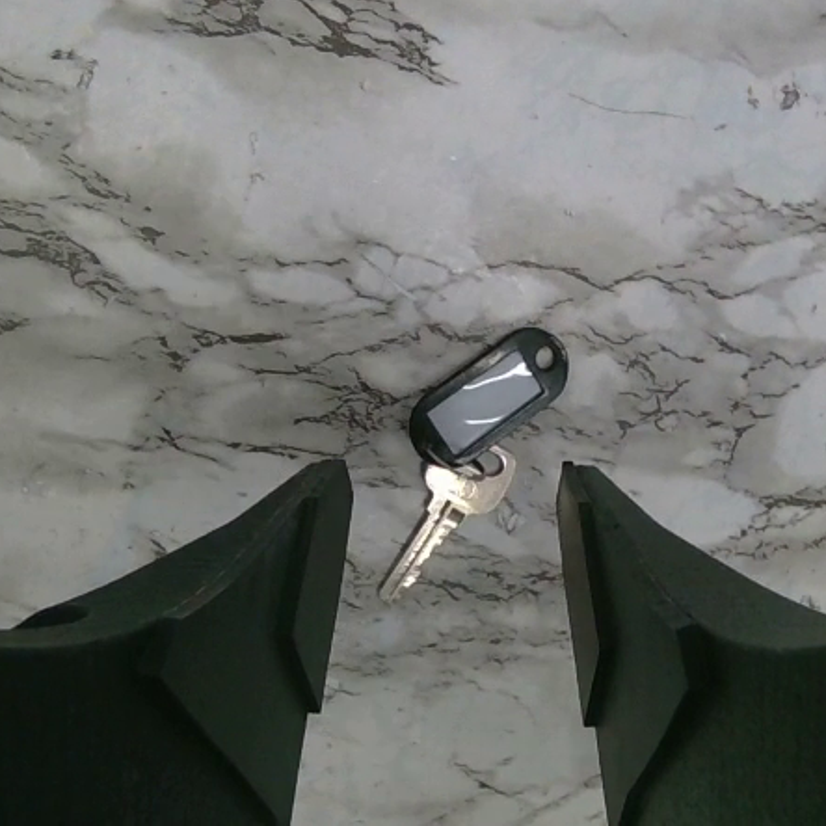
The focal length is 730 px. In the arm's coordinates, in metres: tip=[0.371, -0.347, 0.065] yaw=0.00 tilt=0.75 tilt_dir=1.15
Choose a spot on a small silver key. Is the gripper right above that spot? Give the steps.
Small silver key: pixel (462, 495)
Going straight down, the gripper lands at: (397, 426)
Gap right in the image ~ 0.017 m
Gap up in the image ~ -0.021 m
Image right, in the arm's axes = (cos(yaw), sin(yaw)) = (cos(0.00), sin(0.00)) = (1.000, 0.000)
Image up, in the arm's axes = (-sin(yaw), cos(yaw)) = (0.000, 1.000)
Move = gap right * image right + gap up * image up = 0.017 * (1.000, 0.000) + (-0.021) * (0.000, 1.000) = (0.017, -0.021) m
New position = tip + move = (0.371, -0.347) + (0.017, -0.021) = (0.388, -0.368) m
Length of the move = sqrt(0.017**2 + (-0.021)**2) = 0.027 m
Lined up (within 0.02 m)? 0.027 >= 0.02, so no
